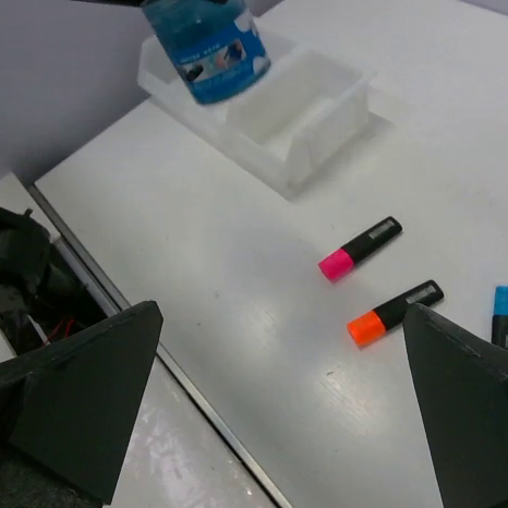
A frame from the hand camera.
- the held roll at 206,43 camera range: 10.2 inches.
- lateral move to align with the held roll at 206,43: Left: 2.0 inches.
